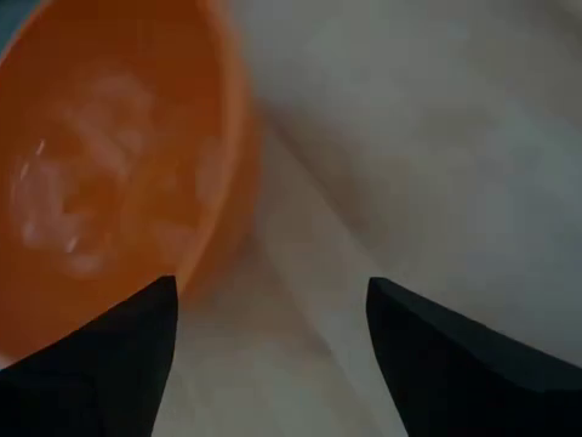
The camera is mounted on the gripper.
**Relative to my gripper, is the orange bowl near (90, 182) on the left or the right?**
Easy: left.

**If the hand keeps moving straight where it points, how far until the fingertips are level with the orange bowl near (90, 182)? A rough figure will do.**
14cm from the fingertips.

